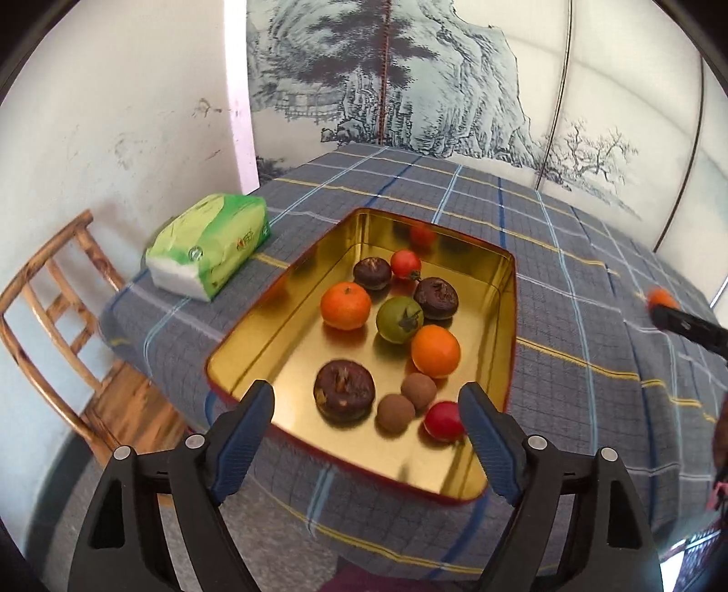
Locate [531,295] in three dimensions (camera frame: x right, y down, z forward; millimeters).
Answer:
(193, -16, 284)

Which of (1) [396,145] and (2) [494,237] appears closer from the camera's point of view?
(2) [494,237]

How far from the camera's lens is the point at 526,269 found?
319mm

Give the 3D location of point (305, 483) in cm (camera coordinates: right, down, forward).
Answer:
(-4.0, 11.8, 16.0)

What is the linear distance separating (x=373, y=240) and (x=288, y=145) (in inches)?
30.24

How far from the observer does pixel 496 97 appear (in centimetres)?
53.2

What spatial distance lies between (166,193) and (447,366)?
96.1 centimetres

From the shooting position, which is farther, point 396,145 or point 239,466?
point 396,145

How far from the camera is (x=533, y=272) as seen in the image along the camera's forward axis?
1.039 ft

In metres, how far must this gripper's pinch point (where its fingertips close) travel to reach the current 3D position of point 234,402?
0.077

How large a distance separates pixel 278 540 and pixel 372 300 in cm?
66.4

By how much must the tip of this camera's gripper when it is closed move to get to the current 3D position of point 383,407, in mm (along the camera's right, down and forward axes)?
(12, 29, 42)

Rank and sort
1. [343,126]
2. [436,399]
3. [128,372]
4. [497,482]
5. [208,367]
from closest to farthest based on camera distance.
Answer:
[497,482]
[208,367]
[436,399]
[128,372]
[343,126]

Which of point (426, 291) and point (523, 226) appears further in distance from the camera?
point (523, 226)

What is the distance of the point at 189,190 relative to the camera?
0.771m

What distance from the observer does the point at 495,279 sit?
278 mm

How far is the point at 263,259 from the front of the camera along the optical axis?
0.980 feet

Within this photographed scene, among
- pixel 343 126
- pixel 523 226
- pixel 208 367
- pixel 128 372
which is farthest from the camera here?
pixel 343 126

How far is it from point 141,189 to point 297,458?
2.942 ft

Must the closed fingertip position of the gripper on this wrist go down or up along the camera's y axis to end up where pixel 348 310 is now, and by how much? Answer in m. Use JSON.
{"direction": "up", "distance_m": 0.034}

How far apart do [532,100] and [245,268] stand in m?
0.807

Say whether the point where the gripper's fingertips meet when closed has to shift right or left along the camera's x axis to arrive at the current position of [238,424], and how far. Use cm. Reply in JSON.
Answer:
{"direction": "left", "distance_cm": 4.0}

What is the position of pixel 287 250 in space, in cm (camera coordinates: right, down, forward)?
(-9.0, -6.8, 31.3)

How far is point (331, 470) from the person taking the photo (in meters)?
0.160

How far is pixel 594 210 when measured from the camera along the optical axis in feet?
1.947

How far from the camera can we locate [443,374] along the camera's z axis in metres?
0.191

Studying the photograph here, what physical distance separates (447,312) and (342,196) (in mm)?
281
